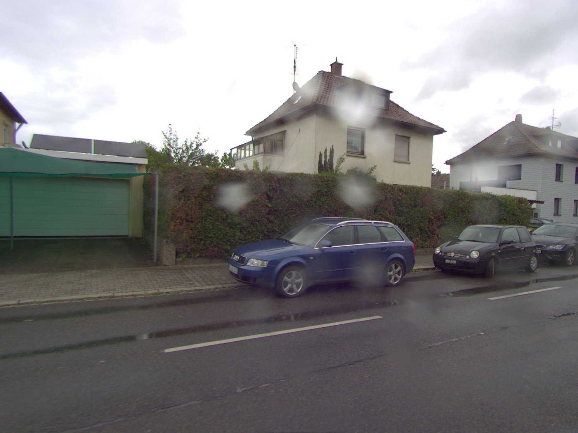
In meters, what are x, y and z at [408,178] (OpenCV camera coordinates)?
(7.32, -2.26, 21.54)

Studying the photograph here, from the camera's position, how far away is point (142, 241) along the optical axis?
12.4 meters

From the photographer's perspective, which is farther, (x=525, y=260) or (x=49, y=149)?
(x=49, y=149)

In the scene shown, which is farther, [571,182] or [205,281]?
[571,182]

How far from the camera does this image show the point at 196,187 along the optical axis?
9.18 m

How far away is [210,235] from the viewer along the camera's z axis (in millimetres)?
9496

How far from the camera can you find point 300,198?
10748 mm

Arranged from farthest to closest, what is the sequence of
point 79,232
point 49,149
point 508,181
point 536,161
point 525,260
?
1. point 508,181
2. point 536,161
3. point 79,232
4. point 49,149
5. point 525,260

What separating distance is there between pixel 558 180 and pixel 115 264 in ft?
115

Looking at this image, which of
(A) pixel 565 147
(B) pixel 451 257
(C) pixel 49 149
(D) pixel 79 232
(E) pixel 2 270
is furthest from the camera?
(A) pixel 565 147

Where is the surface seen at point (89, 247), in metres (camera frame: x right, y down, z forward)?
(-5.95, 0.89, 10.83)

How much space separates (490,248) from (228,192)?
7.13 meters

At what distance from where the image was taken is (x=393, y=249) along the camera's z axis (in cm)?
801

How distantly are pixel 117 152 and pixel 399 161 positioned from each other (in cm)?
1506

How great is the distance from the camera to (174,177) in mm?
9026

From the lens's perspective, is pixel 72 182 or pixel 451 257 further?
pixel 72 182

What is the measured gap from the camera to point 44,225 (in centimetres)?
1254

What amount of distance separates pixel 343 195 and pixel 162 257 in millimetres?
5799

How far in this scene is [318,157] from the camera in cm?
1621

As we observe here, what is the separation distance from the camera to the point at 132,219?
44.5 feet

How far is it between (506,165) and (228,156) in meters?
24.5

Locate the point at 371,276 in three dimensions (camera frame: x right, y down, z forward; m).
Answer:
(1.80, 1.26, 7.73)

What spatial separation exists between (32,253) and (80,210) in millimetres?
3641
